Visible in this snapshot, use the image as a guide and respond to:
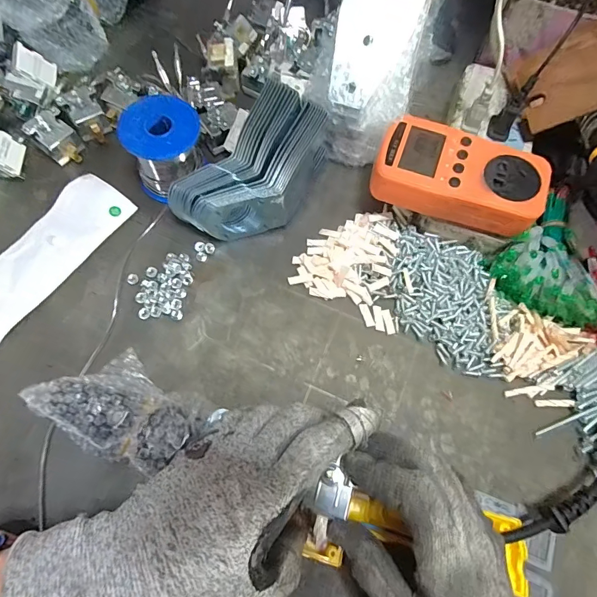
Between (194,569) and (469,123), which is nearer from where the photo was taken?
(194,569)

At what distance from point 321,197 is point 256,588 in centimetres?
29.8

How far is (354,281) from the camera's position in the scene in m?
0.331

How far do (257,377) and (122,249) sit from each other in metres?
0.157

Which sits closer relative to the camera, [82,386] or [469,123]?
[82,386]

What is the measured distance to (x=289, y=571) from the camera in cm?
20.8

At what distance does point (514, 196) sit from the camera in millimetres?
301

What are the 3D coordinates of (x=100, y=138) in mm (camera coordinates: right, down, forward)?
(-185, -149, 367)

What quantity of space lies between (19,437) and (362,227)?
1.032 ft

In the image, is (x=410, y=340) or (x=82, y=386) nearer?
(x=82, y=386)

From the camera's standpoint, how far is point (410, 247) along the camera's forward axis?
1.135 feet

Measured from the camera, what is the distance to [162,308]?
318 mm

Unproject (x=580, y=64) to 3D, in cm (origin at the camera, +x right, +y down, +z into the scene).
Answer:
(23.6, -19.6, 34.2)

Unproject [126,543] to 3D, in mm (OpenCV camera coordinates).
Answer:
(-81, 115, 182)

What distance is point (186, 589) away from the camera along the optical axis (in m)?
0.175

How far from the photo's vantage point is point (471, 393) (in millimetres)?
314

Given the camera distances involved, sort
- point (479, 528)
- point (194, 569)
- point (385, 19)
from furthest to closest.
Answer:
1. point (385, 19)
2. point (479, 528)
3. point (194, 569)

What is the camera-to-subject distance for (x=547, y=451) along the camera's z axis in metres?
0.300

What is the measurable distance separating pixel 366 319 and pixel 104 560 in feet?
0.764

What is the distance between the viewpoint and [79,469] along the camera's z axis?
0.913 feet

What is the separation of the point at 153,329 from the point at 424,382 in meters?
0.221

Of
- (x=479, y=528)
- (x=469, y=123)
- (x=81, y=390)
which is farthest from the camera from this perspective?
(x=469, y=123)

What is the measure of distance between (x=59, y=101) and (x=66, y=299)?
0.598ft
